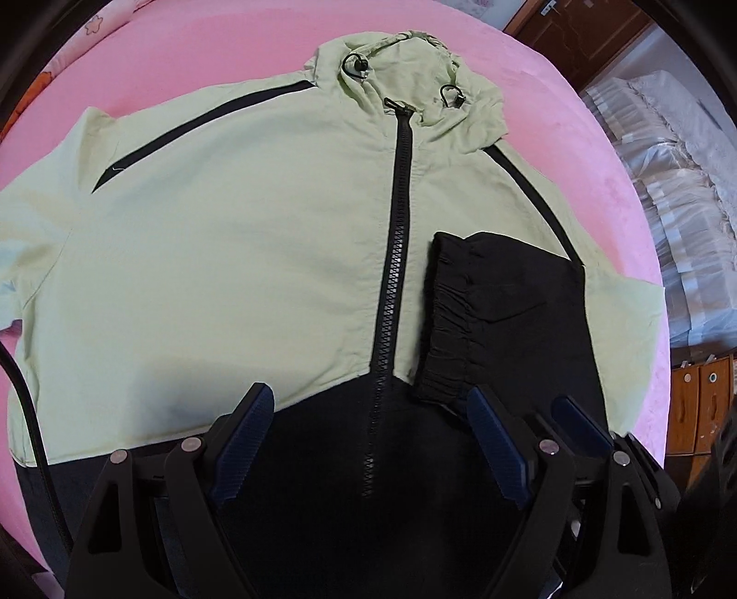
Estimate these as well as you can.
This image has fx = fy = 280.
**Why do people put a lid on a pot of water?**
A lid traps heat, so the water boils faster.

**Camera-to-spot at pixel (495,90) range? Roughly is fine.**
258 millimetres

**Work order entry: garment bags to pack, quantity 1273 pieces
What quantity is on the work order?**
The work order lists 1273 pieces.

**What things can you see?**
I can see a two-tone zip-up garment on a pink surface, dark gripper fingers, white ruffled fabric, and some brown wooden furniture.

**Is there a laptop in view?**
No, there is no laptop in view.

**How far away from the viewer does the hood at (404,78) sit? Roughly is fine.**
231 millimetres

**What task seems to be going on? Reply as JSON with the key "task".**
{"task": "folding a jacket"}

